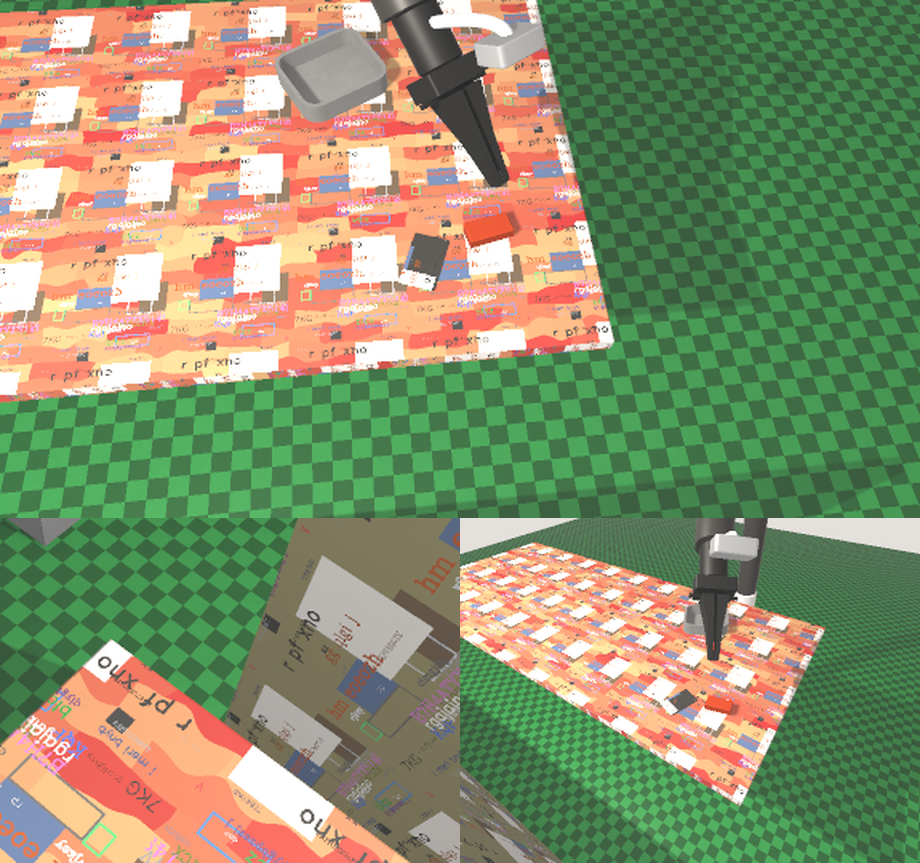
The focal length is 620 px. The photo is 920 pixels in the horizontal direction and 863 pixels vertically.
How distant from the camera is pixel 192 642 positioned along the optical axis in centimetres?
136.5

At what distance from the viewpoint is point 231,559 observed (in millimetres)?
1486

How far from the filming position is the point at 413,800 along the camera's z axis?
0.99 meters

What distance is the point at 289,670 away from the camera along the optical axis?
94.3 cm

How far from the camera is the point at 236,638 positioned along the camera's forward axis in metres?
1.39

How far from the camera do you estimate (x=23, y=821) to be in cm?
36.0
